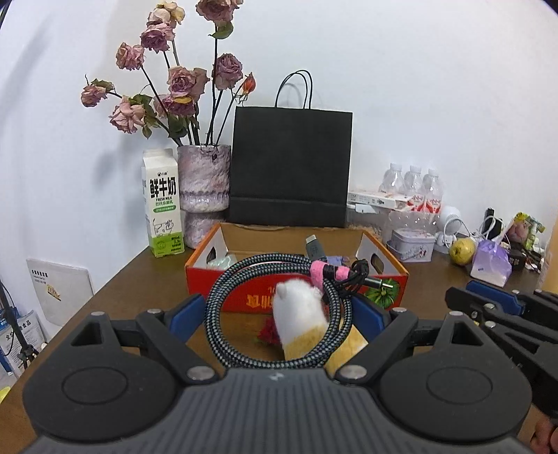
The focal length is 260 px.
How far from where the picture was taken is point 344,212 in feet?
1.822

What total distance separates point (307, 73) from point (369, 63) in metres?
0.176

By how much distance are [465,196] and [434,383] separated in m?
0.831

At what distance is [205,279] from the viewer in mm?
348

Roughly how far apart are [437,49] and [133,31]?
0.904 metres

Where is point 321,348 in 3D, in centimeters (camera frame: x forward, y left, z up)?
(12.2, -2.2, -5.8)

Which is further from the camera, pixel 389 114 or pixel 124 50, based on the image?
pixel 389 114

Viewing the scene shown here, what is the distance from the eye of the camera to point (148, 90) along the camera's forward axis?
573 mm

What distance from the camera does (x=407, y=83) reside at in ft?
1.849

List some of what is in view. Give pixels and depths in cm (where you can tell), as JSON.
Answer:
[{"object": "coiled braided cable", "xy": [216, 310]}, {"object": "black paper bag", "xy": [289, 168], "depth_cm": 53.8}, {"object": "red cardboard box", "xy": [393, 293], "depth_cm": 35.8}, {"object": "milk carton", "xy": [161, 206], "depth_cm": 51.3}]

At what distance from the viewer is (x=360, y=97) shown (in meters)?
0.585

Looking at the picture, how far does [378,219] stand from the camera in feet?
1.886

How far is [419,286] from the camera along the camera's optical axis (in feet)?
1.498

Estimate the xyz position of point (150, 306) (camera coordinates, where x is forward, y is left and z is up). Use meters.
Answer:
(0.362, 0.200, -0.115)

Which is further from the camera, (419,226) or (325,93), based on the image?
(419,226)

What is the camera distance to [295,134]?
0.517 metres

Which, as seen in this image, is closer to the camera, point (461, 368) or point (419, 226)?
point (461, 368)
